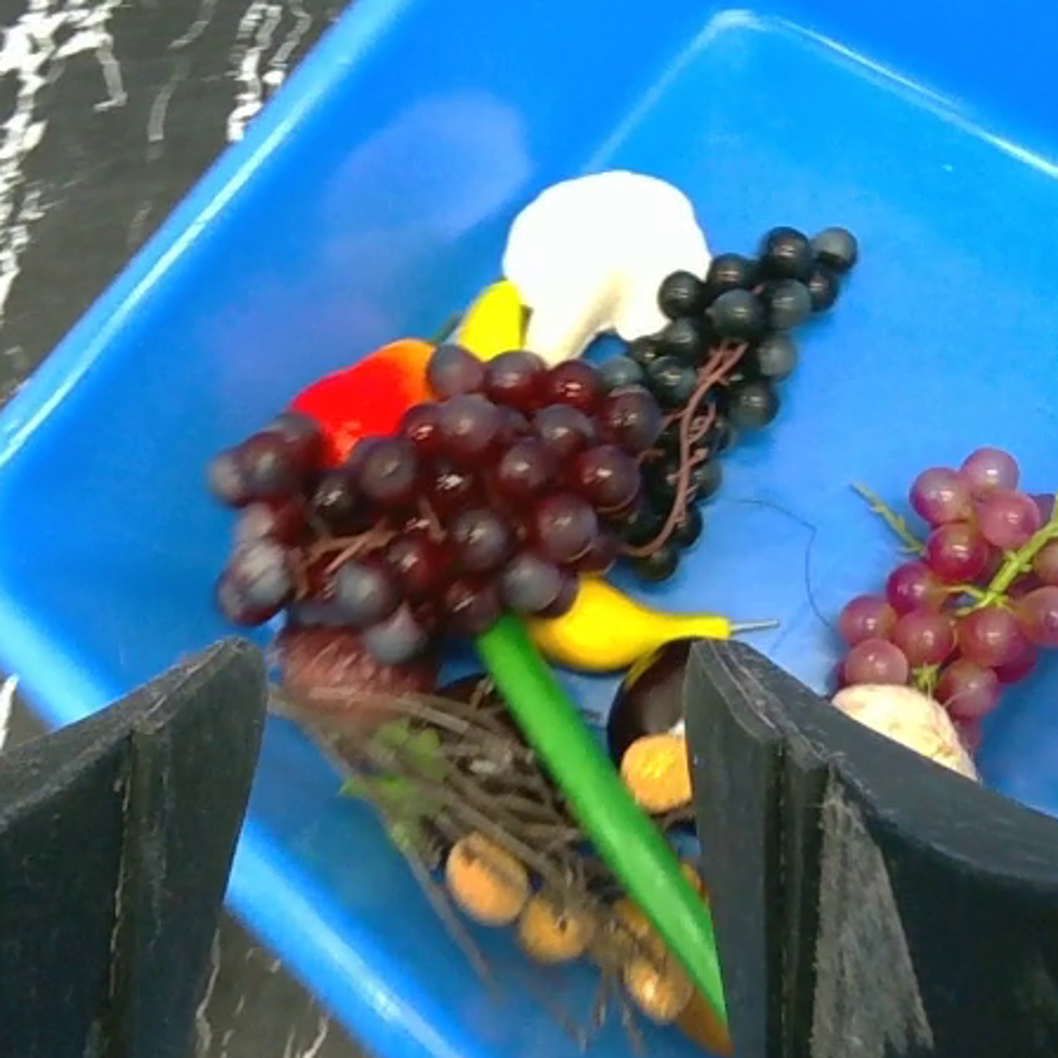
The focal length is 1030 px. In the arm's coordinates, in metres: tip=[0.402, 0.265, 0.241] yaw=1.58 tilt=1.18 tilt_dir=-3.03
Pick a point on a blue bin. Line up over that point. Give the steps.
Blue bin: at (990, 227)
Going straight down, the gripper lands at: (611, 747)
Error right in the picture ≈ 0.139 m
Error up in the picture ≈ 0.192 m
Picture right, in the arm's axes = (cos(yaw), sin(yaw)) = (cos(1.58), sin(1.58)) = (-0.009, 1.000)
Picture up, in the arm's axes = (-sin(yaw), cos(yaw)) = (-1.000, -0.009)
Move = error right * picture right + error up * picture up = 0.139 * (-0.009, 1.000) + 0.192 * (-1.000, -0.009) = (-0.193, 0.137) m
New position = tip + move = (0.402, 0.265) + (-0.193, 0.137) = (0.209, 0.402) m
Length of the move = sqrt((-0.193)^2 + 0.137^2) = 0.237 m
Lined up before the move (within 0.02 m)? 0.237 >= 0.02, so no
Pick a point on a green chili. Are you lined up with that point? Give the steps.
Green chili: at (601, 815)
Going straight down, the gripper lands at: (611, 747)
Error right in the picture ≈ -0.002 m
Error up in the picture ≈ -0.019 m
Picture right, in the arm's axes = (cos(yaw), sin(yaw)) = (cos(1.58), sin(1.58)) = (-0.009, 1.000)
Picture up, in the arm's axes = (-sin(yaw), cos(yaw)) = (-1.000, -0.009)
Move = error right * picture right + error up * picture up = -0.002 * (-0.009, 1.000) + (-0.019) * (-1.000, -0.009) = (0.019, -0.002) m
New position = tip + move = (0.402, 0.265) + (0.019, -0.002) = (0.421, 0.263) m
Length of the move = sqrt(0.019^2 + (-0.002)^2) = 0.019 m
Lined up (within 0.02 m)? 0.019 < 0.02, so yes
